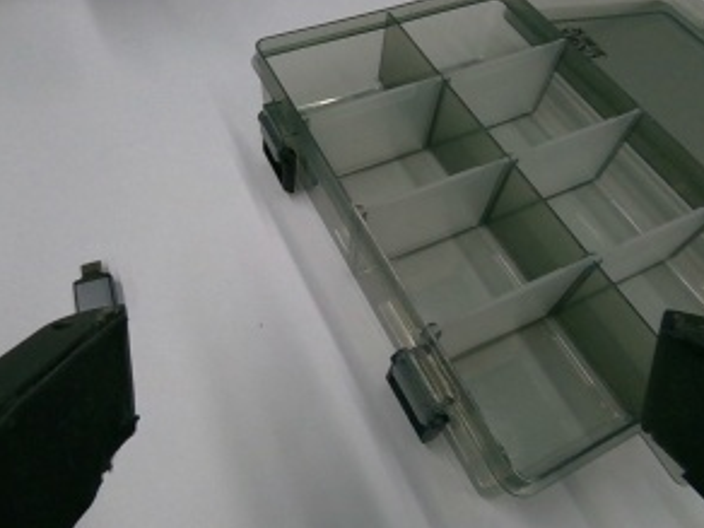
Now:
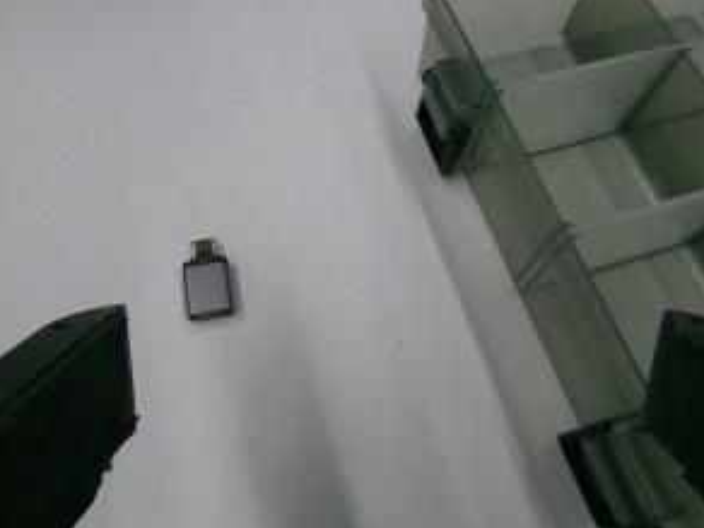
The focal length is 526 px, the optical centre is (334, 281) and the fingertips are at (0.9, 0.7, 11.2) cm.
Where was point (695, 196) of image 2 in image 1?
[455, 177]
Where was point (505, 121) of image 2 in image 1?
[312, 141]
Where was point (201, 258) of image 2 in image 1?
[89, 276]
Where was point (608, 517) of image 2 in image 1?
[417, 423]
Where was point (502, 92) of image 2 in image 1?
[309, 120]
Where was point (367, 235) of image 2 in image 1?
[229, 245]
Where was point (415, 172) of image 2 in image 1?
[267, 193]
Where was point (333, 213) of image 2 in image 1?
[201, 231]
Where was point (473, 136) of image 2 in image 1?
[299, 157]
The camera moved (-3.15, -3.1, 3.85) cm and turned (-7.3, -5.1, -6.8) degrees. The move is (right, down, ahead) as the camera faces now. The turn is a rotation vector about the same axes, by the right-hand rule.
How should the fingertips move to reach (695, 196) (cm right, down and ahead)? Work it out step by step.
In image 1: (455, 177)
Lens distortion: small
Without the rotation = (455, 177) rotated by (7.3, 5.1, 6.8) degrees = (527, 121)
Shift in x = 527 − 695 = -168 px
Pixels from centre = 527 − 334 = 193 px
Depth = (focal length × move right − pixels from centre × move ahead) / shift = (526 × (-3.15) − 193 × 3.85) / (-168) = (-1656.9 − 743.05) / (-168) = -2399.95 / (-168) = 14.3 cm
Right of the camera = (x − centre x) × depth / focal length = (695 − 334) × 14.3 / 526 = 9.8 cm
Down from the camera = (y − centre y) × depth / focal length = (196 − 281) × 14.3 / 526 = -2.3 cm
From the fingertips = (right, down, depth) − fingertips = (9.8, -2.3, 14.3) − (0.9, 0.7, 11.2) = (8.9, -3.0, 3.1) cm
Is that point where the fingertips would close? no
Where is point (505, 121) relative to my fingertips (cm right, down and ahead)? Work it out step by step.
In image 1: (312, 141)
Lens distortion: small
Without the rotation = (312, 141) rotated by (7.3, 5.1, 6.8) degrees = (380, 67)
Shift in x = 380 − 505 = -125 px
Pixels from centre = 380 − 334 = 46 px
Depth = (focal length × move right − pixels from centre × move ahead) / shift = (526 × (-3.15) − 46 × 3.85) / (-125) = (-1656.9 − 177.1) / (-125) = -1834 / (-125) = 14.7 cm
Right of the camera = (x − centre x) × depth / focal length = (505 − 334) × 14.7 / 526 = 4.8 cm
Down from the camera = (y − centre y) × depth / focal length = (121 − 281) × 14.7 / 526 = -4.5 cm
From the fingertips = (right, down, depth) − fingertips = (4.8, -4.5, 14.7) − (0.9, 0.7, 11.2) = (3.9, -5.2, 3.5) cm
Is that point where the fingertips would close? no
